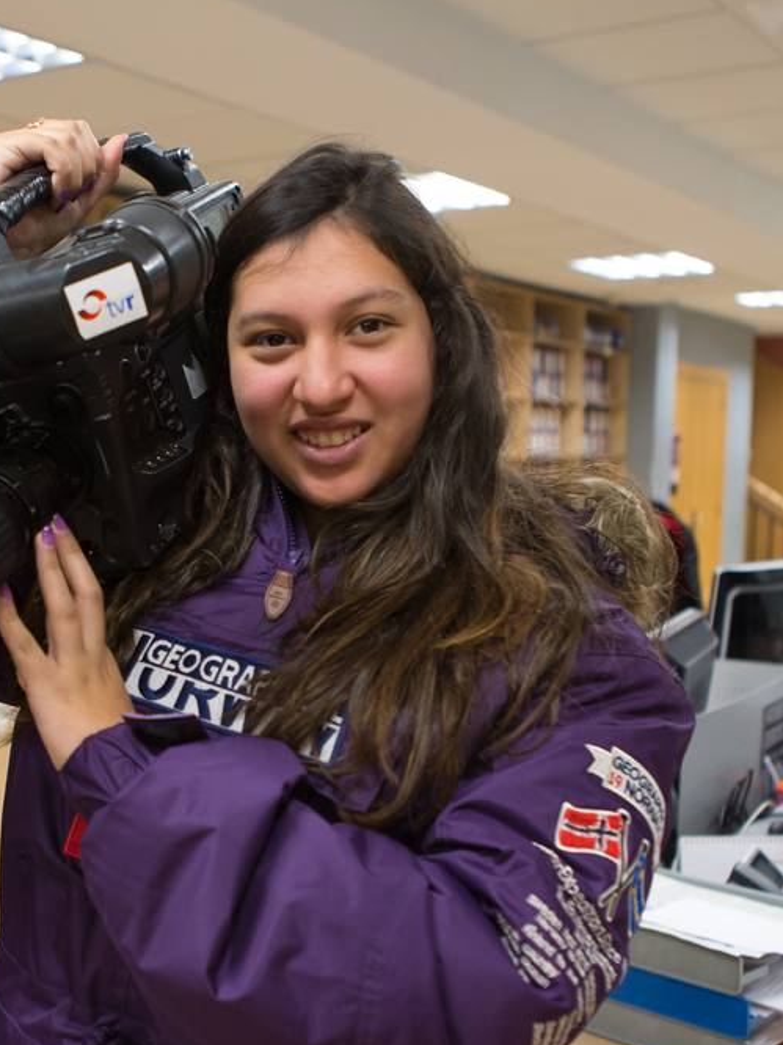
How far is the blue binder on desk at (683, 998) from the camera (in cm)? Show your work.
Edge pixels: (619, 983), (755, 1023)
Real size ~ 16.1 cm
Size in pixels = sqrt((755 - 619)**2 + (1023 - 983)**2) = 142 px
Focal length ~ 1330 px
Depth = focal length * real size / size in pixels = 1330 * 16.1 / 142 = 150.8 cm
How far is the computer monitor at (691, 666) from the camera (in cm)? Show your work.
Edge pixels: (661, 627), (706, 707)
Real size ~ 16.1 cm
Size in pixels = sqrt((706 - 661)**2 + (707 - 627)**2) = 92 px
Depth = focal length * real size / size in pixels = 1330 * 16.1 / 92 = 232.8 cm
